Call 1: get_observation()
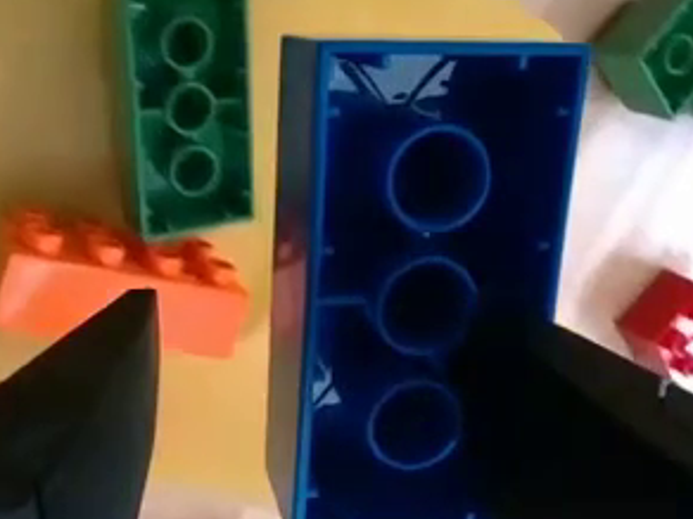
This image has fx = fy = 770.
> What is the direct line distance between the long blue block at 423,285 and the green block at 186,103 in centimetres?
roughly 10.9cm
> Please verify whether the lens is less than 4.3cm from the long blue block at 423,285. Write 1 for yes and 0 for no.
0
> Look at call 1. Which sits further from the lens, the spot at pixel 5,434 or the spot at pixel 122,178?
the spot at pixel 122,178
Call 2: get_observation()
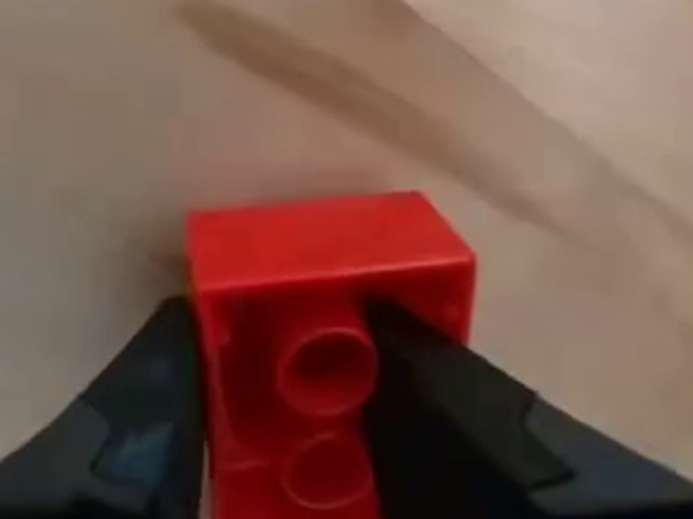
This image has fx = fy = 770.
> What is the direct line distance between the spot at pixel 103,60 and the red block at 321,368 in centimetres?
roughly 4.5cm
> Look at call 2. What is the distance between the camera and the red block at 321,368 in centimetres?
roughly 9.3cm
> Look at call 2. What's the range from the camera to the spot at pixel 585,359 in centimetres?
roughly 13.3cm
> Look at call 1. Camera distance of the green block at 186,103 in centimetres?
roughly 18.7cm
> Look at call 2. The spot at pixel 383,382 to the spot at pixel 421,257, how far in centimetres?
roughly 1.5cm
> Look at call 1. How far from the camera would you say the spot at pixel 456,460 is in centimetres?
roughly 10.5cm
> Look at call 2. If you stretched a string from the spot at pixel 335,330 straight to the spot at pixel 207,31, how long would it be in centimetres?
roughly 3.8cm
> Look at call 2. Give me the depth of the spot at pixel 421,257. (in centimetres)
roughly 9.1cm
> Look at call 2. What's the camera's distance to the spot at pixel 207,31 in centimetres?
roughly 9.0cm
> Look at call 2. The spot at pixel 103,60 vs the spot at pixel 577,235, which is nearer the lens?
the spot at pixel 103,60
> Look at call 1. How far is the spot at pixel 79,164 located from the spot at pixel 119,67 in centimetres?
roughly 3.2cm
